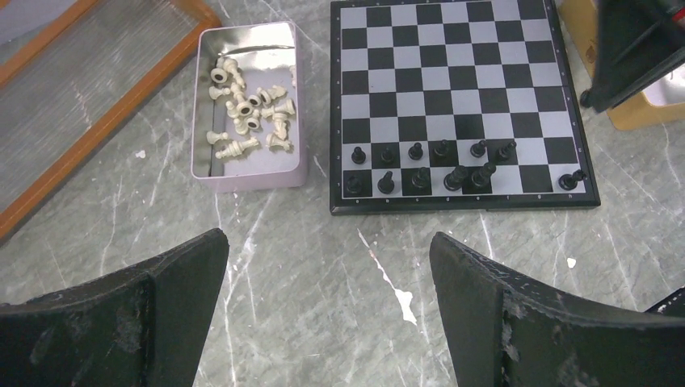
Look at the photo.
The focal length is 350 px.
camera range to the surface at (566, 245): 36.2 cm
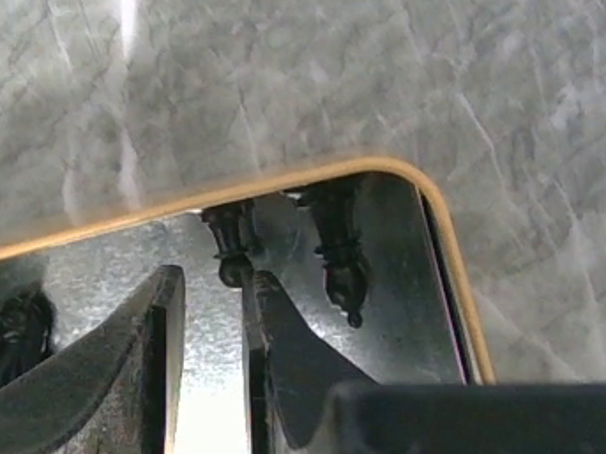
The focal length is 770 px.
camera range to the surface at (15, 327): 17.9 cm
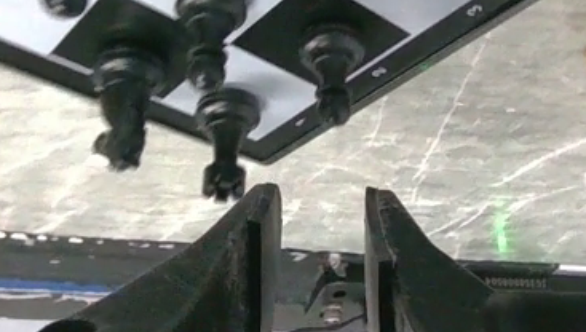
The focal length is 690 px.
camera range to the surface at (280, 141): 21.1 cm
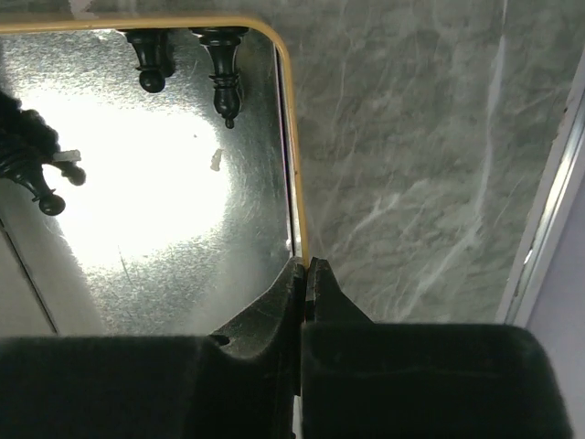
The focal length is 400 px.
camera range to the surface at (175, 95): 15.0 cm
